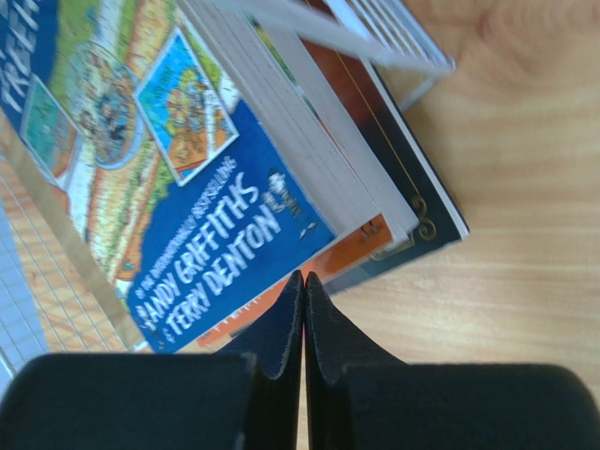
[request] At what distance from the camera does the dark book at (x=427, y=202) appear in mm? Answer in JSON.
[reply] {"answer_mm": 174}
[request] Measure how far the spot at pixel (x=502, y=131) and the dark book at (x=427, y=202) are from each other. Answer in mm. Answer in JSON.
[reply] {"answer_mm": 40}
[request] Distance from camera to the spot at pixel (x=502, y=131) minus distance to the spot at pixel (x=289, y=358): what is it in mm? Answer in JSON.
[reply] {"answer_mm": 81}
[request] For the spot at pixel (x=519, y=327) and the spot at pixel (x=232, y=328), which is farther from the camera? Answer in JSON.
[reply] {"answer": "spot at pixel (x=232, y=328)"}
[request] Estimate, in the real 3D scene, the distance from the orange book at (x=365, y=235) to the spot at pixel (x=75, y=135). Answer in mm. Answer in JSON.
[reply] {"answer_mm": 183}
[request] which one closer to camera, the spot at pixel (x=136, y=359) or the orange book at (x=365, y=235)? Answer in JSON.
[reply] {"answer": "spot at pixel (x=136, y=359)"}
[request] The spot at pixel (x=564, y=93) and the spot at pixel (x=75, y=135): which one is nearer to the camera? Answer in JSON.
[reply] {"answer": "spot at pixel (x=564, y=93)"}
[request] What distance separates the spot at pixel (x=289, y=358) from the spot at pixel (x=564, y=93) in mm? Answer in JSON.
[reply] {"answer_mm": 140}
